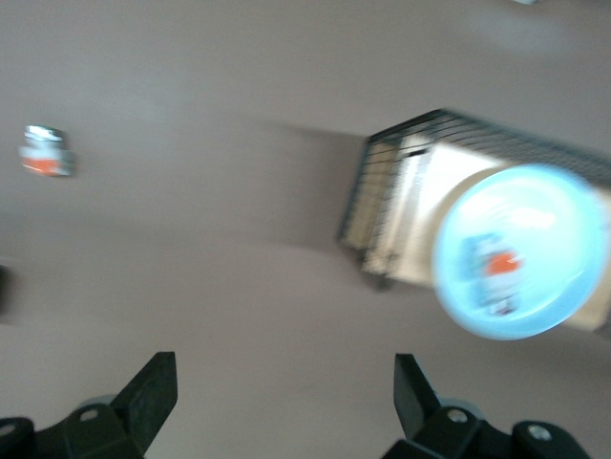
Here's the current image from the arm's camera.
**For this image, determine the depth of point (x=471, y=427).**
0.100 m

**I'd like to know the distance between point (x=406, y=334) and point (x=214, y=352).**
0.305 m

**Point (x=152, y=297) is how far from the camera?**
0.561 m

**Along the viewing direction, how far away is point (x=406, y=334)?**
0.590 m

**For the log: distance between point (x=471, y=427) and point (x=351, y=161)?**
0.469 m

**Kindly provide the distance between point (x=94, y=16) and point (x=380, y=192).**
0.453 m

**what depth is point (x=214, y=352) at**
0.580 m

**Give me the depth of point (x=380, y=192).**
0.516 m

